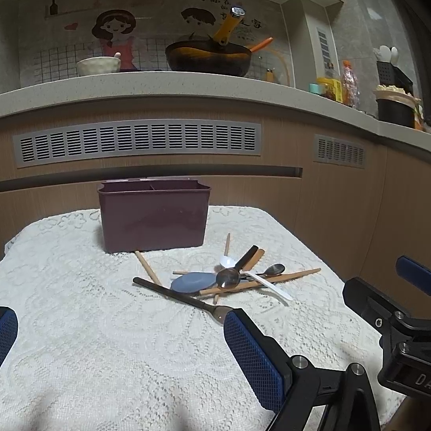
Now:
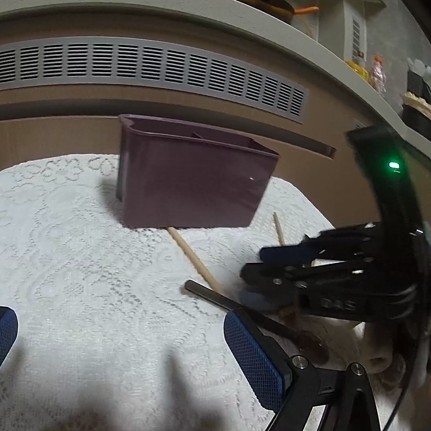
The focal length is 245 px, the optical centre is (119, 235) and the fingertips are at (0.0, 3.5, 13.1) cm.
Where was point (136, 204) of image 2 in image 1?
[110, 237]
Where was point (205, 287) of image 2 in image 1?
[149, 281]
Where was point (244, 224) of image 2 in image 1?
[196, 244]
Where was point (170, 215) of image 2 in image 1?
[138, 243]
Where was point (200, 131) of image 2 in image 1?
[155, 183]
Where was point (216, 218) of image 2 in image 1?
[172, 242]
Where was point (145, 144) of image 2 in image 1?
[108, 200]
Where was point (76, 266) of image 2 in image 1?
[72, 274]
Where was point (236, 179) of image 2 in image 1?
[177, 212]
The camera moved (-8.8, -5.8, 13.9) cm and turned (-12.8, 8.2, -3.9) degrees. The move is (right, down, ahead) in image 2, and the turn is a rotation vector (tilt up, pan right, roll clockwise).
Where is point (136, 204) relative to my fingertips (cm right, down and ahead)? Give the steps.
Same point in image 1: (110, 237)
Lens distortion: small
Corrected for the turn = (110, 237) rotated by (12.8, -8.2, 3.9) degrees = (75, 179)
Disparity in x = 75 − 136 = -61 px
Pixels from centre = 75 − 119 = -44 px
Depth = (focal length × move right − pixels from centre × move ahead) / disparity = (245 × (-8.8) − (-44) × 13.9) / (-61) = (-2156 − (-611.6)) / (-61) = -1544.4 / (-61) = 25.3 cm
Right of the camera = (x − centre x) × depth / focal length = (136 − 119) × 25.3 / 245 = 1.8 cm
Down from the camera = (y − centre y) × depth / focal length = (204 − 235) × 25.3 / 245 = -3.2 cm
From the fingertips = (right, down, depth) − fingertips = (1.8, -3.2, 25.3) − (0.0, 3.5, 13.1) = (1.8, -6.7, 12.2) cm
Would the fingertips close on that exact spot? no
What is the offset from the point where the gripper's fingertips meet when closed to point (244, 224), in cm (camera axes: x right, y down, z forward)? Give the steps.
Same point in image 1: (196, 244)
Lens distortion: too large to triangulate
Depth by eye ≈ 29.0 cm
Right of the camera ≈ 16.2 cm
Down from the camera ≈ -1.5 cm
From the fingertips = (right, down, depth) − fingertips = (16.2, -1.5, 29.0) − (0.0, 3.5, 13.1) = (16.2, -5.0, 15.9) cm
Would the fingertips close on that exact spot? no
